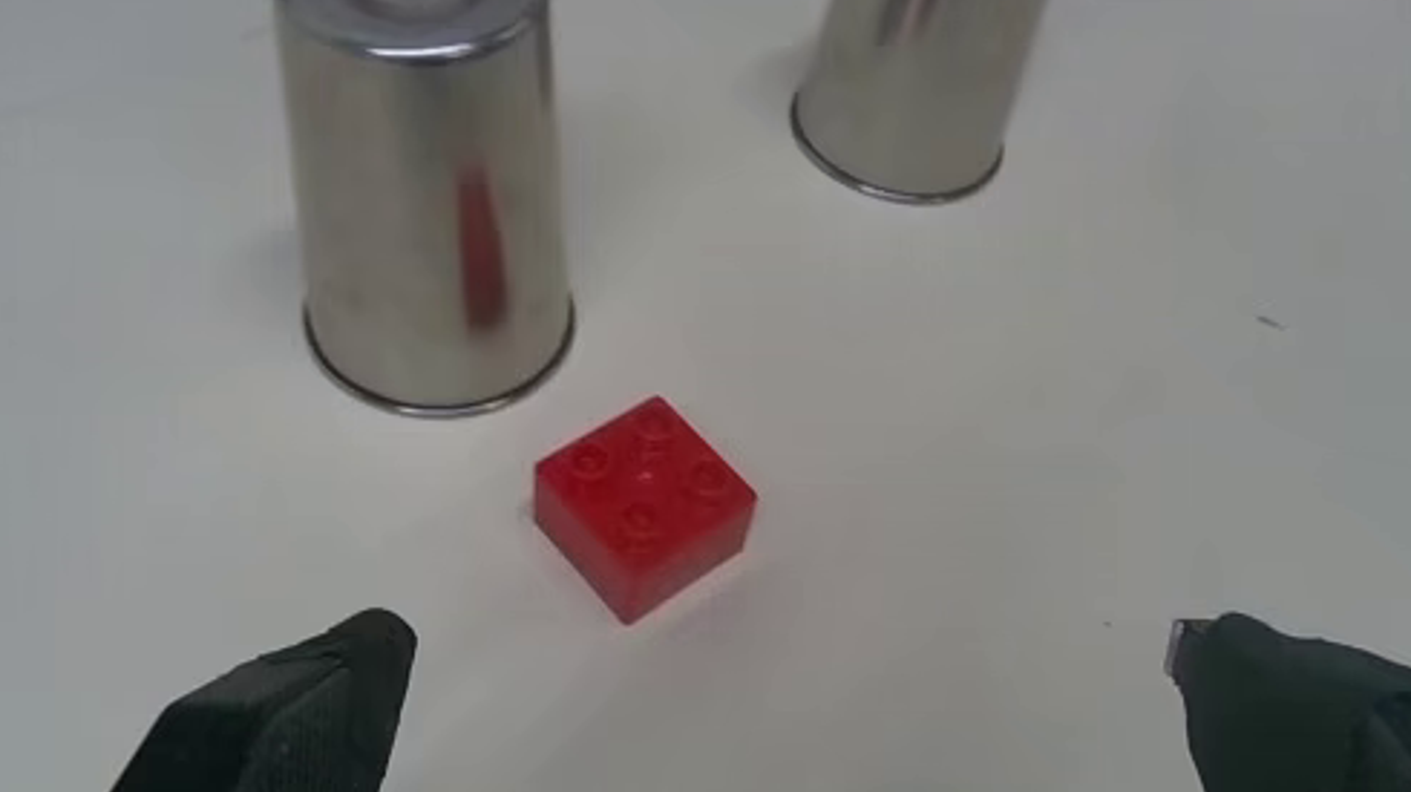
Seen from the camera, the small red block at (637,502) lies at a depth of 21.7 centimeters.
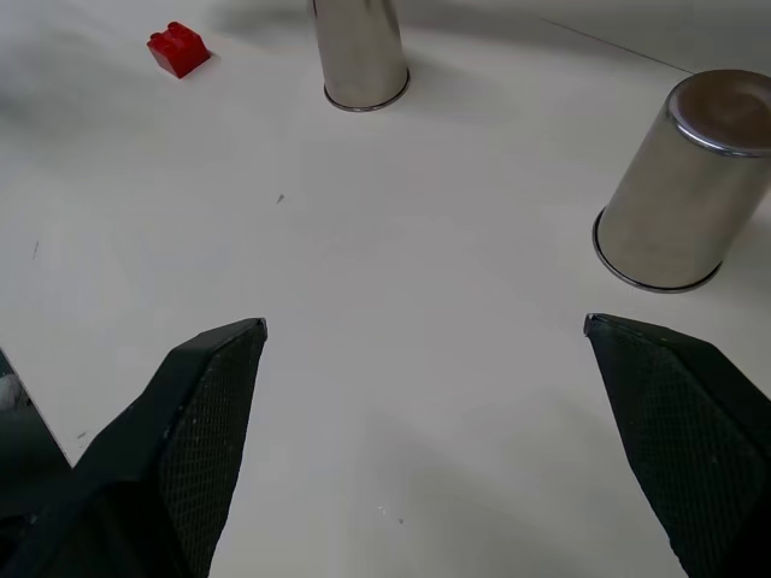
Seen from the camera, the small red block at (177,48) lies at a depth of 35.3 centimeters.
